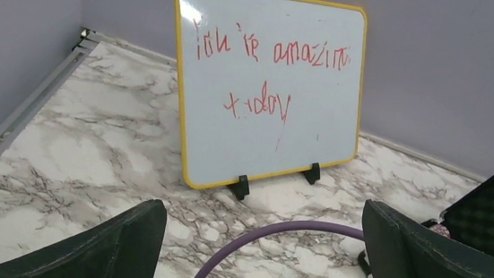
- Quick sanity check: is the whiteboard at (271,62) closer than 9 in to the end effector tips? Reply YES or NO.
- NO
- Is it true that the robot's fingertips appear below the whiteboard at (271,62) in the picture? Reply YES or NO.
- YES
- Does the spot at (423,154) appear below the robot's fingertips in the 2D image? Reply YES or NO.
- NO
